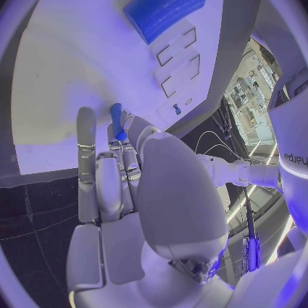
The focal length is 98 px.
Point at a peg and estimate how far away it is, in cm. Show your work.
Pixel: (117, 112)
Endpoints: (114, 104), (121, 141)
Span in the image = √((121 - 114)² + (141 - 104)²) = 38 px
Real span ≈ 4.7 cm
Depth = focal length · real span / span in the image = 98 · 4.7 / 38 = 12.1 cm
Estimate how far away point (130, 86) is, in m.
0.12
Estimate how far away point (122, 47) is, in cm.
7.3
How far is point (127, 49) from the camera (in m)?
0.08
